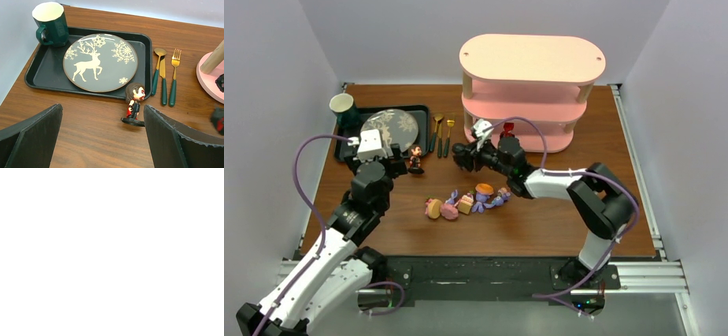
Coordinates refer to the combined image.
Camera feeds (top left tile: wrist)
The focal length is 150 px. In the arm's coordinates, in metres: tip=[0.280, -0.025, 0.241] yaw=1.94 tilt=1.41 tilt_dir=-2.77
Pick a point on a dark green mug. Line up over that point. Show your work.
Dark green mug: at (52, 24)
Where the gripper would land: (106, 149)
Offset right in the picture ≈ -0.146 m
Offset up in the picture ≈ 0.291 m
Picture right, in the arm's axes = (cos(yaw), sin(yaw)) = (cos(1.94), sin(1.94)) = (-0.361, 0.933)
Picture up, in the arm's axes = (-sin(yaw), cos(yaw)) = (-0.933, -0.361)
Move = offset right × picture right + offset up × picture up = -0.146 × (-0.361, 0.933) + 0.291 × (-0.933, -0.361) = (-0.219, -0.241) m
Target = tip + move = (0.280, -0.025) + (-0.219, -0.241) = (0.061, -0.266) m
Length of the move = √((-0.219)² + (-0.241)²) = 0.326 m
Already lined up (within 0.02 m)? 0.326 ≥ 0.02, so no
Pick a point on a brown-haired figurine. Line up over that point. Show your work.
Brown-haired figurine: at (135, 104)
Where the gripper would land: (106, 149)
Offset right in the picture ≈ 0.064 m
Offset up in the picture ≈ 0.085 m
Picture right, in the arm's axes = (cos(yaw), sin(yaw)) = (cos(1.94), sin(1.94)) = (-0.361, 0.933)
Picture up, in the arm's axes = (-sin(yaw), cos(yaw)) = (-0.933, -0.361)
Move = offset right × picture right + offset up × picture up = 0.064 × (-0.361, 0.933) + 0.085 × (-0.933, -0.361) = (-0.102, 0.029) m
Target = tip + move = (0.280, -0.025) + (-0.102, 0.029) = (0.178, 0.004) m
Length of the move = √((-0.102)² + 0.029²) = 0.106 m
Already lined up (within 0.02 m)? 0.106 ≥ 0.02, so no
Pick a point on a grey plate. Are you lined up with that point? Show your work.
Grey plate: at (101, 62)
Where the gripper would land: (106, 149)
Offset right in the picture ≈ -0.018 m
Offset up in the picture ≈ 0.239 m
Picture right, in the arm's axes = (cos(yaw), sin(yaw)) = (cos(1.94), sin(1.94)) = (-0.361, 0.933)
Picture up, in the arm's axes = (-sin(yaw), cos(yaw)) = (-0.933, -0.361)
Move = offset right × picture right + offset up × picture up = -0.018 × (-0.361, 0.933) + 0.239 × (-0.933, -0.361) = (-0.216, -0.103) m
Target = tip + move = (0.280, -0.025) + (-0.216, -0.103) = (0.064, -0.128) m
Length of the move = √((-0.216)² + (-0.103)²) = 0.239 m
Lined up (within 0.02 m)? 0.239 ≥ 0.02, so no
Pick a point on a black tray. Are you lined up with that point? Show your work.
Black tray: at (38, 67)
Where the gripper would land: (106, 149)
Offset right in the picture ≈ -0.203 m
Offset up in the picture ≈ 0.222 m
Picture right, in the arm's axes = (cos(yaw), sin(yaw)) = (cos(1.94), sin(1.94)) = (-0.361, 0.933)
Picture up, in the arm's axes = (-sin(yaw), cos(yaw)) = (-0.933, -0.361)
Move = offset right × picture right + offset up × picture up = -0.203 × (-0.361, 0.933) + 0.222 × (-0.933, -0.361) = (-0.134, -0.270) m
Target = tip + move = (0.280, -0.025) + (-0.134, -0.270) = (0.146, -0.295) m
Length of the move = √((-0.134)² + (-0.270)²) = 0.301 m
Lined up (within 0.02 m)? 0.301 ≥ 0.02, so no
